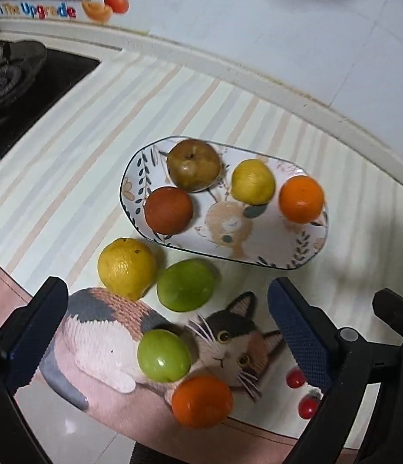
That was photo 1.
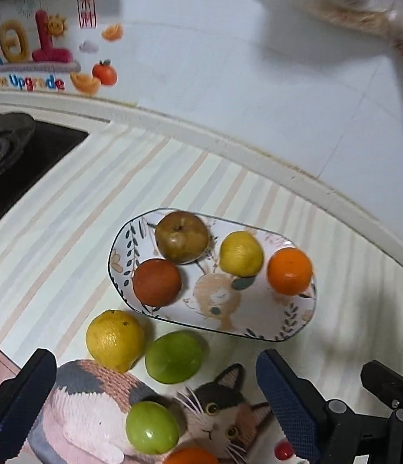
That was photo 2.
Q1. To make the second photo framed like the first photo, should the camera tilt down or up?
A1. down

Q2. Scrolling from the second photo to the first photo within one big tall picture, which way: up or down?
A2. down

